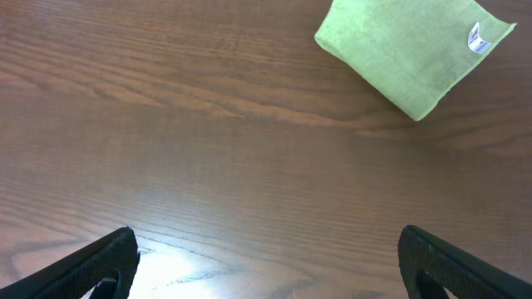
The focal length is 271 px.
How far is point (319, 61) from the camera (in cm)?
35.2
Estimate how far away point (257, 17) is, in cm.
36.7
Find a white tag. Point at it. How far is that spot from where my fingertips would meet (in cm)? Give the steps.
Where the fingertips would meet: pixel (262, 247), depth ≈ 9.5 cm
White tag: pixel (476, 37), depth ≈ 34.1 cm
Ahead = object depth - fingertip depth = 34.1 - 9.5 = 24.6 cm
Right of the fingertips ≈ 27.1 cm
Down from the fingertips ≈ -17.6 cm
Distance = √(ahead² + right² + down²) = √(24.6² + 27.1² + (-17.6)²) = 40.6 cm
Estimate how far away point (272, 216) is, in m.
0.323
